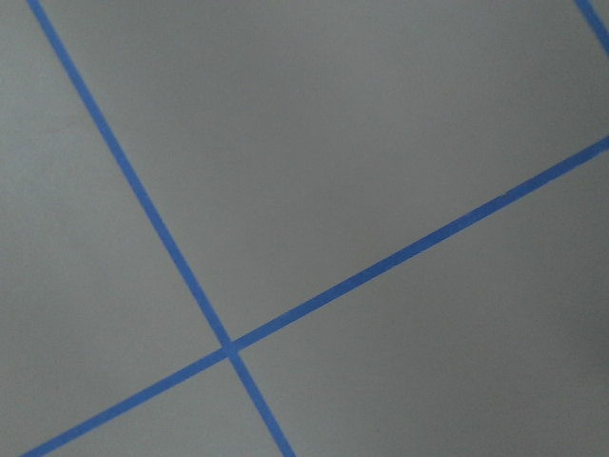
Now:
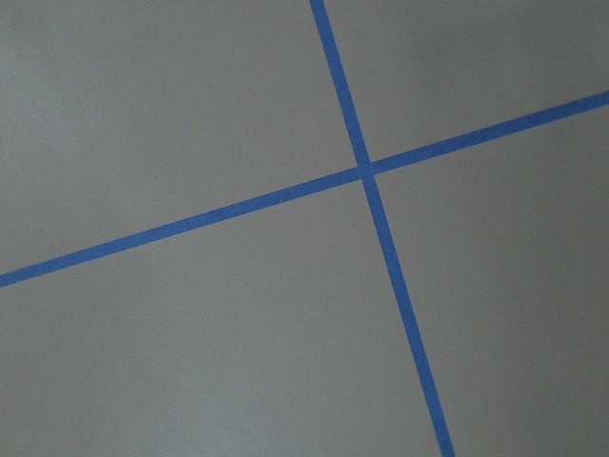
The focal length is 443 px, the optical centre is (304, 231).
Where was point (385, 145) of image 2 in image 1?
[245, 322]
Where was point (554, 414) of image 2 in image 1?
out of view
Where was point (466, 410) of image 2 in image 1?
out of view
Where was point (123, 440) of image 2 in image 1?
out of view
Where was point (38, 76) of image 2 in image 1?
out of view
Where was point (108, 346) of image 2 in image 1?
out of view
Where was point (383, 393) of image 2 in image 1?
out of view
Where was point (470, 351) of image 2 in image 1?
out of view
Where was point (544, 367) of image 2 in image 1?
out of view
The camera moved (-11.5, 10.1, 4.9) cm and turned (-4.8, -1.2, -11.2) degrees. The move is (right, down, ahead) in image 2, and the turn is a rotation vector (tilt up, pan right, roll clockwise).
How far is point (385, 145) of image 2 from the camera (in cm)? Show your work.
In image 1: (245, 322)
Lens distortion: small
Without the rotation = (245, 322) rotated by (4.8, 1.2, 11.2) degrees = (242, 272)
Shift in x = 242 − 385 = -143 px
Pixels from centre = 242 − 304 = -62 px
Depth = (focal length × move right − pixels from centre × move ahead) / shift = (443 × (-11.5) − (-62) × 4.9) / (-143) = (-5094.5 − (-303.8)) / (-143) = -4790.7 / (-143) = 33.5 cm
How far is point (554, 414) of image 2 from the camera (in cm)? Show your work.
In image 1: out of view, so can't triangulate
Depth ≈ 33.7 cm
